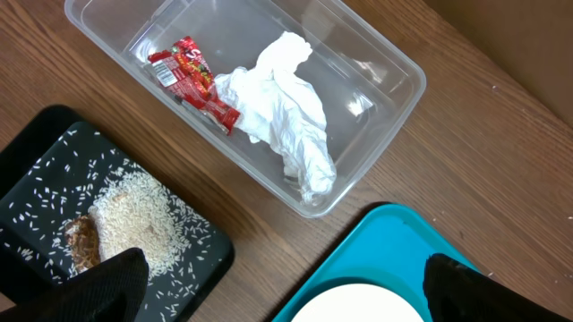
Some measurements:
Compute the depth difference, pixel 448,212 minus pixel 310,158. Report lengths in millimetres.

The distance from the camera to pixel 448,212 exceeds that to pixel 310,158 by 87 mm.

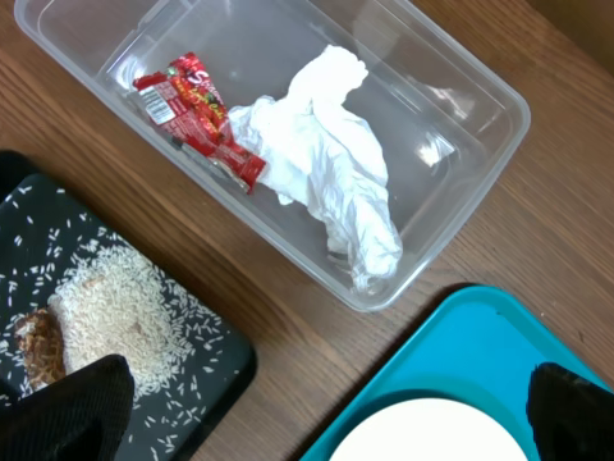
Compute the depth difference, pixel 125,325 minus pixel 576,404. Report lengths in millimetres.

The distance from the camera to pixel 125,325 exceeds that to pixel 576,404 by 284 mm.

